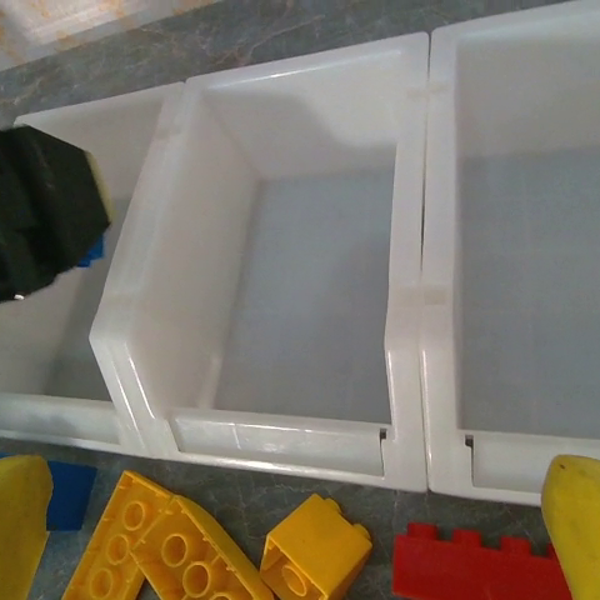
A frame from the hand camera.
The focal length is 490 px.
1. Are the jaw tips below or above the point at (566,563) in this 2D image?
In the 2D image, the jaw tips are above the point at (566,563).
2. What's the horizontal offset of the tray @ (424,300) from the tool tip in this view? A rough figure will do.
0.04 m right, more or less.
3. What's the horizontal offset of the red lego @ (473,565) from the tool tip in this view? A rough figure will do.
0.06 m right, more or less.
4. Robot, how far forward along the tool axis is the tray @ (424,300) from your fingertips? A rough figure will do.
0.07 m along the approach axis.
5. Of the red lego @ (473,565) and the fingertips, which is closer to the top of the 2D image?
The fingertips are closer to the top edge than the red lego @ (473,565).
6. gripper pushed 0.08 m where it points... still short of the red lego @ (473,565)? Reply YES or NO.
NO.
